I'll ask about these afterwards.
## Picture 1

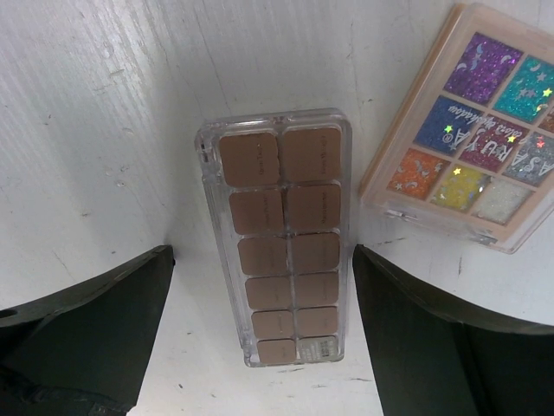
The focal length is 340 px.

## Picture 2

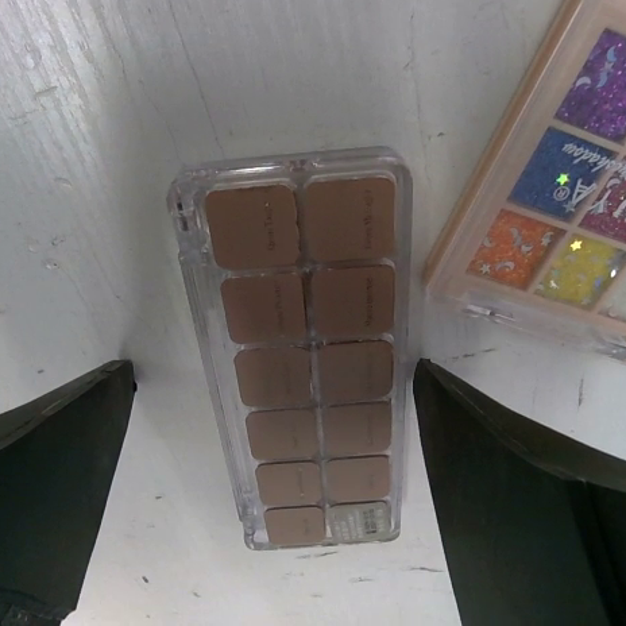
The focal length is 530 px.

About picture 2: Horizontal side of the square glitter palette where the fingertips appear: left
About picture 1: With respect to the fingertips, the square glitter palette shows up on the right side of the frame.
